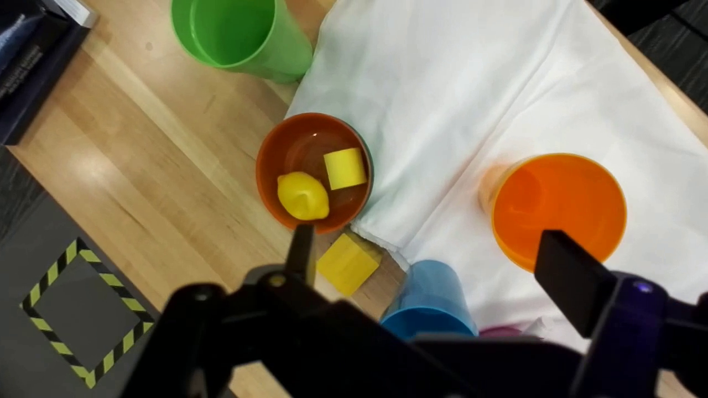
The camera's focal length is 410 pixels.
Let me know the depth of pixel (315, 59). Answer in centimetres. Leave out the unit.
45.0
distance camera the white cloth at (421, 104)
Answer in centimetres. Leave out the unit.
42.5
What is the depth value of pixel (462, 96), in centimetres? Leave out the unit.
41.6
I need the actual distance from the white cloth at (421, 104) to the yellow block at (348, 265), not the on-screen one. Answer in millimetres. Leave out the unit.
184
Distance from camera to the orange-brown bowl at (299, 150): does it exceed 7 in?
yes
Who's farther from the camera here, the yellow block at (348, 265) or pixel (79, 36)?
pixel (79, 36)
